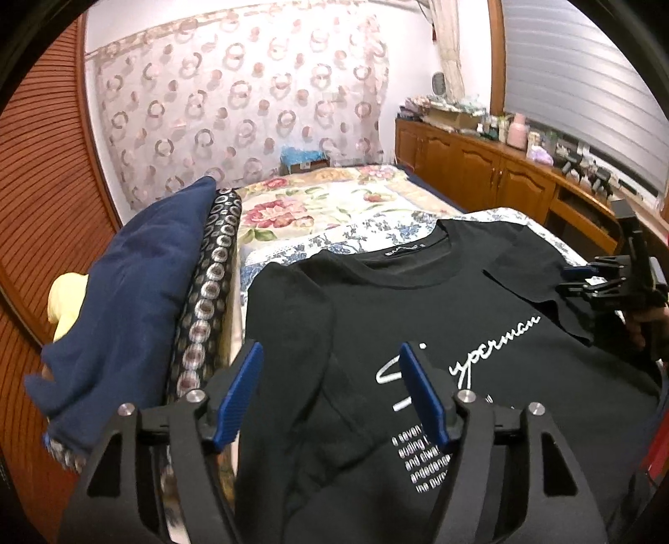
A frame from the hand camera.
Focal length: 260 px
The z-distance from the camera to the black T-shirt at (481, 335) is 211 millimeters.
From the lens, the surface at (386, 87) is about 1659 millimeters away.
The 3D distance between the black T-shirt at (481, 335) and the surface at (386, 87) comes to 2202 millimeters.
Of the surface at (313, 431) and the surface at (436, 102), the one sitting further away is the surface at (436, 102).
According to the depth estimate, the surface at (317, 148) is 1850 millimeters from the camera.
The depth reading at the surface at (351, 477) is 131 millimeters.
